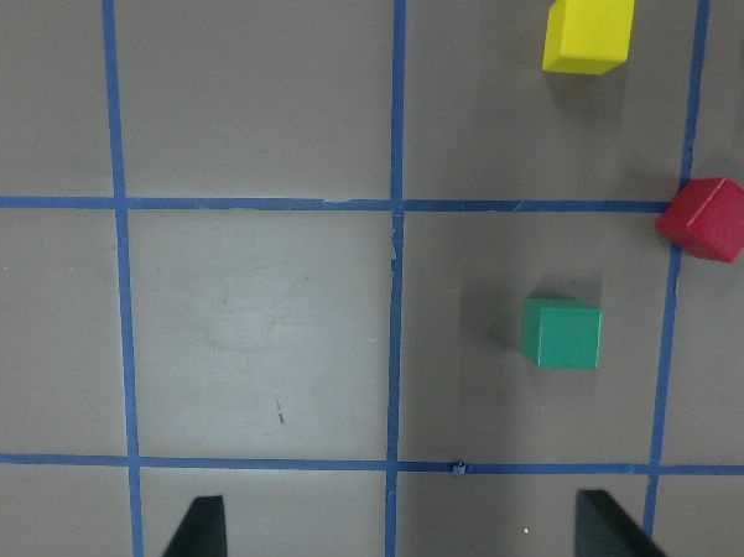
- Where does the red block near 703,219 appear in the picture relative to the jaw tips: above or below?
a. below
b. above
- b.
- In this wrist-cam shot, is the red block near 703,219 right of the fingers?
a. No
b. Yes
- b.
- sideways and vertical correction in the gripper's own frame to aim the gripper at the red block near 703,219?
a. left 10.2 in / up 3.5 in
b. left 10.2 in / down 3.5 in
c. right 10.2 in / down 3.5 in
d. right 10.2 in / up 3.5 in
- d.
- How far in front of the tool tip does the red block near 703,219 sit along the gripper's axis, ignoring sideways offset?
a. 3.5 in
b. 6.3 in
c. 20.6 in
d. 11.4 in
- d.
